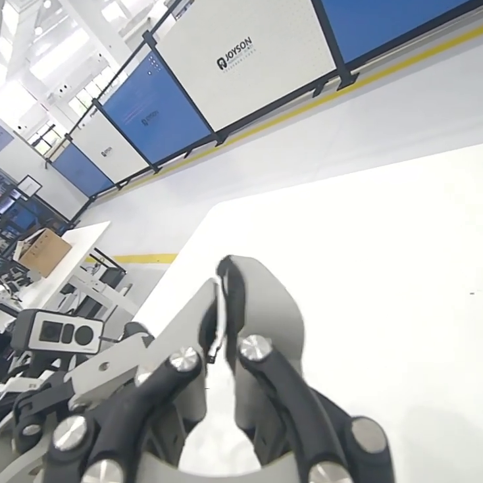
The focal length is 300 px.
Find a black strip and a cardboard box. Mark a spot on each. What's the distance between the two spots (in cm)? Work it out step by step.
Black strip: pixel (347, 77), depth ≈ 218.0 cm
Cardboard box: pixel (43, 249), depth ≈ 154.5 cm
Difference across the image ≈ 226.8 cm
Depth difference = 218.0 - 154.5 = 63.5 cm
Total distance = √(difference across the image² + depth difference²) = √(226.8² + 63.5²) = 235.5 cm
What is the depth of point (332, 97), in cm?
219.6
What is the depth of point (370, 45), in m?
1.97
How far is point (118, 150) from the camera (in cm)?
386.5
